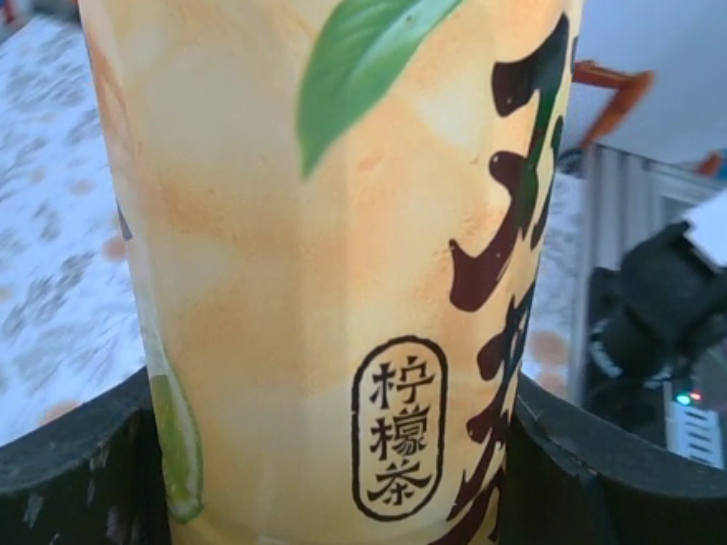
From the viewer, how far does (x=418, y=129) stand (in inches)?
2.40

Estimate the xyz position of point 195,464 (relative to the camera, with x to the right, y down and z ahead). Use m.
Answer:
(-0.022, 0.025, 0.083)

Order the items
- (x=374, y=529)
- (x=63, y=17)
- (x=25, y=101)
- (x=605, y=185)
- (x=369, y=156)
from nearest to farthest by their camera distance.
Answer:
(x=369, y=156) < (x=374, y=529) < (x=25, y=101) < (x=605, y=185) < (x=63, y=17)

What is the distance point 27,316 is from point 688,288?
20.32 inches

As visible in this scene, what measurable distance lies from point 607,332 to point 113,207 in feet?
1.54

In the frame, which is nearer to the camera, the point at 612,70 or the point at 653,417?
the point at 653,417

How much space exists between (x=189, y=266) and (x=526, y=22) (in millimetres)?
42

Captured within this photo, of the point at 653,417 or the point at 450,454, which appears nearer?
the point at 450,454

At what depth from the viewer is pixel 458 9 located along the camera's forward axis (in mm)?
58

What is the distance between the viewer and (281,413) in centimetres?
7.3

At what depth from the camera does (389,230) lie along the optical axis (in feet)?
0.21

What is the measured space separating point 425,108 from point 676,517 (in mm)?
43

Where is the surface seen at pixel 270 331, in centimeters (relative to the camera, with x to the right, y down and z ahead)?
(-1.0, 0.6, 6.8)

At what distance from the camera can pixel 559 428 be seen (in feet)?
0.30

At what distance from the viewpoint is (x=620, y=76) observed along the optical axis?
73.3cm

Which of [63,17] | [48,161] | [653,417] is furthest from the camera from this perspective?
[63,17]

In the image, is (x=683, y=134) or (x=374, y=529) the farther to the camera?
(x=683, y=134)

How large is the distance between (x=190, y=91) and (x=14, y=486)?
43mm

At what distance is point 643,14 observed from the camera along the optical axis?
677 mm

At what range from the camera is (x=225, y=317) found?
0.07 metres

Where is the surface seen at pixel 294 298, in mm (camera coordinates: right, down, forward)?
(-7, 3, 66)

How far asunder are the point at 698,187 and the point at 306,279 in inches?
32.65

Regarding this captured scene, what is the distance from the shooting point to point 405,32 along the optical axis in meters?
0.06
